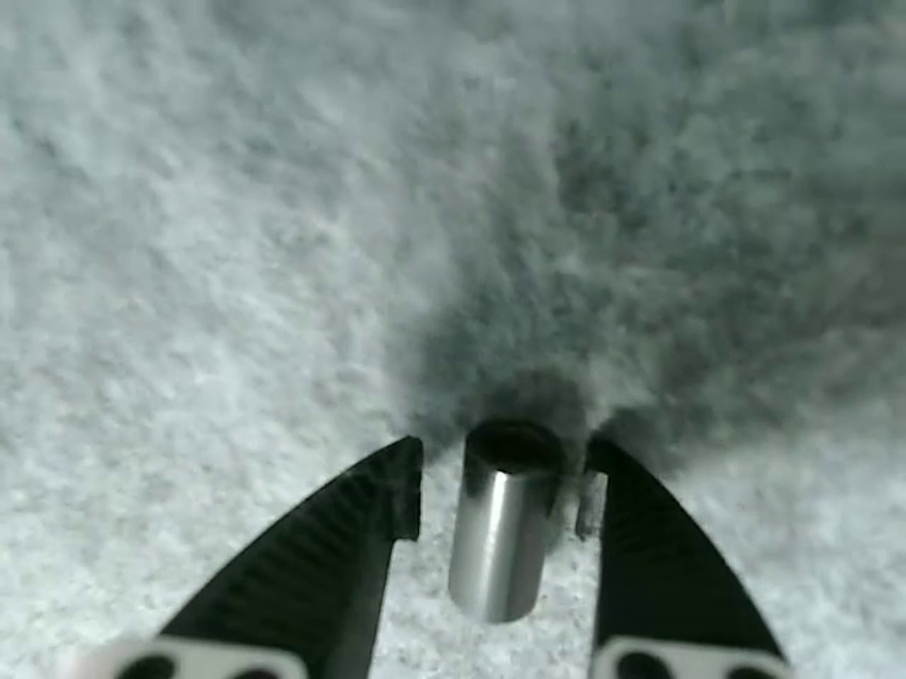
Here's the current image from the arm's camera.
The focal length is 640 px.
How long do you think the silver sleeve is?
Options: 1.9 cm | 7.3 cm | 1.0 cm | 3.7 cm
3.7 cm
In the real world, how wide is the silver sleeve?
1.7 cm.
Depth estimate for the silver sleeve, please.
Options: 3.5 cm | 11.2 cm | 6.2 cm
11.2 cm
